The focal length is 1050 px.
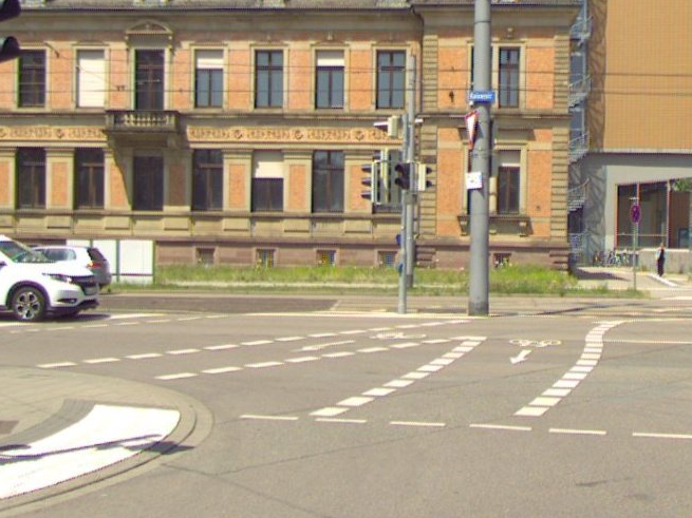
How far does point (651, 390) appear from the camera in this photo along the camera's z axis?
1082cm

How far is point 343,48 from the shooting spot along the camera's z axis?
44150 millimetres

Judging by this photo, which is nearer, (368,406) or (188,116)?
(368,406)

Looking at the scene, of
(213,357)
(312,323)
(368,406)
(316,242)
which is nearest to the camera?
(368,406)

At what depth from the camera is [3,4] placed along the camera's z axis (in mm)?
6916

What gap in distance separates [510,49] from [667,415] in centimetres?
3506

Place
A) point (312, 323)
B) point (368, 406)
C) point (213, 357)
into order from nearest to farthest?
point (368, 406) → point (213, 357) → point (312, 323)

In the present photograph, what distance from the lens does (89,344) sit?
623 inches

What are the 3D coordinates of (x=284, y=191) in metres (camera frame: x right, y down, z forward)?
(-2.57, -2.75, 44.41)

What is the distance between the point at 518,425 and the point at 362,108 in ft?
118

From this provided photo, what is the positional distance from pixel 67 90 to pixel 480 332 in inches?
1290

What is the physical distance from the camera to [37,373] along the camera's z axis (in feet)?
41.0

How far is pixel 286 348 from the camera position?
1526cm

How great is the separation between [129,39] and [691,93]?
132ft

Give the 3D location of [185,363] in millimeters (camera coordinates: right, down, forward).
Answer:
(-2109, 1320, 13813)

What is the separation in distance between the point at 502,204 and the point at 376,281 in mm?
8045

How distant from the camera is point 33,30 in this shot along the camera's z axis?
45.3 m

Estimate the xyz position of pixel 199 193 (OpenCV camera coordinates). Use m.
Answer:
(-6.79, -2.91, 48.63)

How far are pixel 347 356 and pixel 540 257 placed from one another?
2948 cm

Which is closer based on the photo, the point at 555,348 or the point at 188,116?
the point at 555,348

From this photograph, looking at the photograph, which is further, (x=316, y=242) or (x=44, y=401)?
(x=316, y=242)

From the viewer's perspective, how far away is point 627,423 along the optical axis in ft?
29.5

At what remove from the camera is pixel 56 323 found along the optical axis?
18.9m
